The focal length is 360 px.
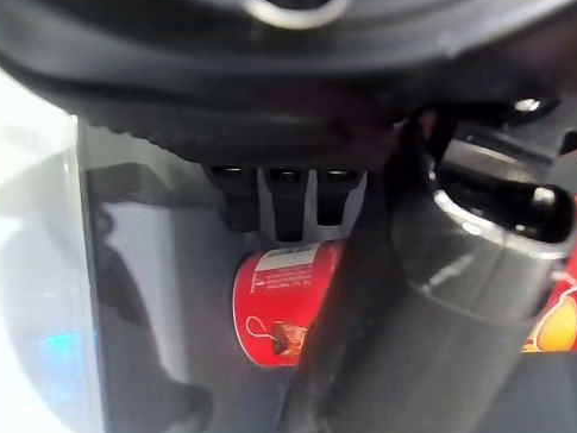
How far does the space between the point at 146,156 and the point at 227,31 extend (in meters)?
0.13

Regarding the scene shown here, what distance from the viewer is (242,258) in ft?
0.66

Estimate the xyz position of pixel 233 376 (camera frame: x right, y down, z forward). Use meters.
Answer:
(-0.028, 0.083, 0.187)

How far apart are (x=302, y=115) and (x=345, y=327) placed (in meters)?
0.05

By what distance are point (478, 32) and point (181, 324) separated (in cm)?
16.3

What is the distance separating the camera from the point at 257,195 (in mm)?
143

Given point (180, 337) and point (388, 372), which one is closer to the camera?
point (388, 372)

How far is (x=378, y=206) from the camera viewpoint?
7.8 cm

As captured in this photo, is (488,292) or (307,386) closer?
(488,292)

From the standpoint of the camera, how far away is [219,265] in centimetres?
19.1

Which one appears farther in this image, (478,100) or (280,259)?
(280,259)

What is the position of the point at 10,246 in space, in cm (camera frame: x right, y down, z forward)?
(-9.8, 1.1, 13.9)

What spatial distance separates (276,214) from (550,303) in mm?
114

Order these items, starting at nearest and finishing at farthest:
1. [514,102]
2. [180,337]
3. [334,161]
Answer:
[514,102], [334,161], [180,337]

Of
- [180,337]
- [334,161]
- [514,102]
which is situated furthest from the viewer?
[180,337]

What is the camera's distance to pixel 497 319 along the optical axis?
6.5cm

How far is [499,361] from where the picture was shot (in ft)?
0.23

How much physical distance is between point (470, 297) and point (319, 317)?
1.64 inches

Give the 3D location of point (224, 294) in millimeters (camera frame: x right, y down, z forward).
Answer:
(-33, 41, 190)

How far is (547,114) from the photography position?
61 mm

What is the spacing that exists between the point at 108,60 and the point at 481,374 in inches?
3.48

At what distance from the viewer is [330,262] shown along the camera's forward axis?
0.17m

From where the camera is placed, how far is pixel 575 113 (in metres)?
0.06
